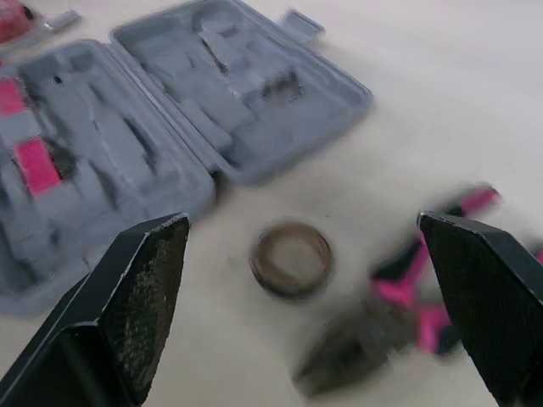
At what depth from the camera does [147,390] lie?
68 mm

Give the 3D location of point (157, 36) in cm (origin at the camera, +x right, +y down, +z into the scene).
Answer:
(-9.9, -14.7, 28.5)

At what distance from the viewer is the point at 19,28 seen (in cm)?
29.8

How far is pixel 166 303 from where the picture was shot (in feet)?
0.26

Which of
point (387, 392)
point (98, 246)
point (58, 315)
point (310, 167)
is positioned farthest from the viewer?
point (310, 167)

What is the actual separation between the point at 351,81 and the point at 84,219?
200 mm

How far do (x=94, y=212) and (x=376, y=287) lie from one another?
155mm

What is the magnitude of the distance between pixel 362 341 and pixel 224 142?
136 mm

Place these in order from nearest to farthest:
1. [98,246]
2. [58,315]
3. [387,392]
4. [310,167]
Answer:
[58,315] → [387,392] → [98,246] → [310,167]

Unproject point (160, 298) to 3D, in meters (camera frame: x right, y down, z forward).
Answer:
(-0.025, 0.021, 0.076)

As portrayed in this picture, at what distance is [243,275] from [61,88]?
7.96 inches

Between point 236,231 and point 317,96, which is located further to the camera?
point 317,96

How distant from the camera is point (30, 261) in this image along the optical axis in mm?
165

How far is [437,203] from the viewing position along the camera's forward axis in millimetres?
192

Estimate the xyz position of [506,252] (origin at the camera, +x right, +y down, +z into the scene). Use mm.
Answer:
(49, 10, 68)

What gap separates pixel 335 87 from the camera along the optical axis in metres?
0.25

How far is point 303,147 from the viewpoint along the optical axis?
0.698ft

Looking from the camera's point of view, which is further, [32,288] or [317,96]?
[317,96]

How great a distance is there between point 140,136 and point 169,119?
22 mm

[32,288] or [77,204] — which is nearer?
[32,288]

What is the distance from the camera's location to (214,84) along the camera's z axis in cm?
25.3

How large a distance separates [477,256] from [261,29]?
28.1cm

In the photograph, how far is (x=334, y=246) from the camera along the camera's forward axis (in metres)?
0.18
